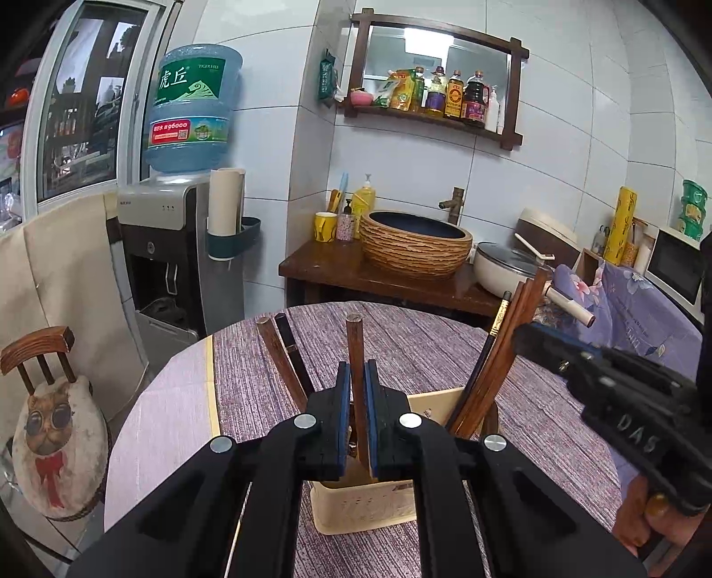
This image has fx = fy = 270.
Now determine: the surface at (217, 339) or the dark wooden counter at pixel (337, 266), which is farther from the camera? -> the dark wooden counter at pixel (337, 266)
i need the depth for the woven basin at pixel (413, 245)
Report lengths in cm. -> 72.5 centimetres
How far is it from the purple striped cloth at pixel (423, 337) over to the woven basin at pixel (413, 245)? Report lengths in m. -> 0.293 metres
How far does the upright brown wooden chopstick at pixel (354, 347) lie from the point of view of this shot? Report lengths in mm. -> 132 millimetres
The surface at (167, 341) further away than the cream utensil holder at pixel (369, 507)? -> yes
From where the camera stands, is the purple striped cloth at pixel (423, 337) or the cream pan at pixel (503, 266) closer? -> the purple striped cloth
